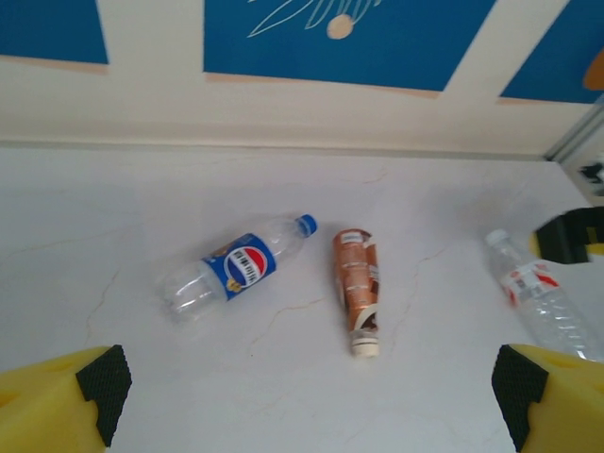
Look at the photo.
Query: After a quarter turn clockwise, is the blue-labelled bottle @ [236, 269] above or below the brown-labelled bottle @ [357, 288]?
Result: Above.
Query: Which way, leftward or rightward in the camera's view, must the brown-labelled bottle @ [357, 288] be slid to knock into the blue-labelled bottle @ [236, 269]?
Result: Leftward.
